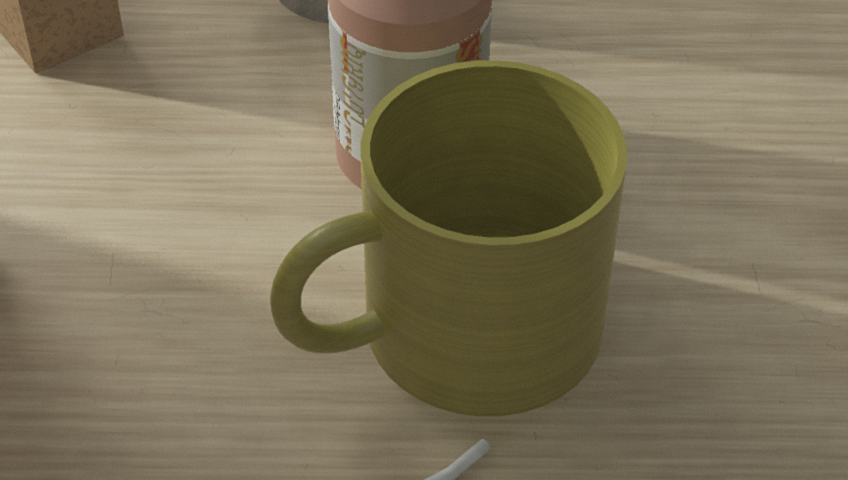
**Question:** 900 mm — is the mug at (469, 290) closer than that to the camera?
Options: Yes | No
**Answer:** Yes

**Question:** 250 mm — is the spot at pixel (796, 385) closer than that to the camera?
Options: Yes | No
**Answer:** No

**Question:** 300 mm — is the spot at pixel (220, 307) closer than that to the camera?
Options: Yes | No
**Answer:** No

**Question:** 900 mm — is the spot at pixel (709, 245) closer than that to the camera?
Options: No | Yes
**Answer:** Yes

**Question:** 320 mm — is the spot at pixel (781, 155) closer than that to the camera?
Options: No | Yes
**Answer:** No

